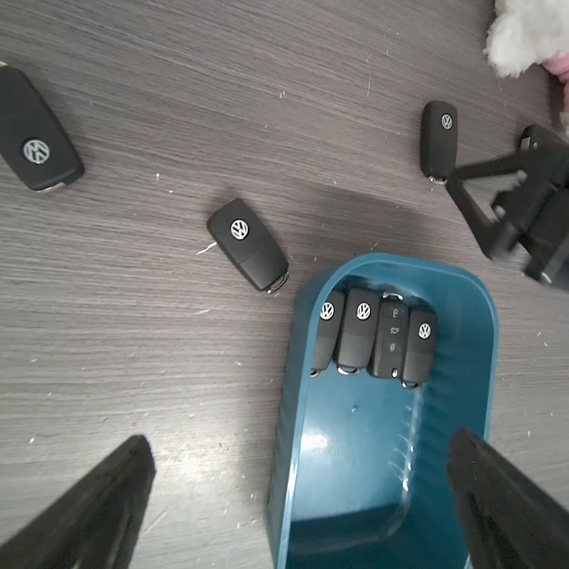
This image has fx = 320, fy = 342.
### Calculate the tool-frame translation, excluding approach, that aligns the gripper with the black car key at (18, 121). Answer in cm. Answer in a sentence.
It's 15.8 centimetres to the left and 7.9 centimetres up in the gripper's frame.

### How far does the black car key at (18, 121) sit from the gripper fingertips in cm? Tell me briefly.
roughly 22.4 centimetres

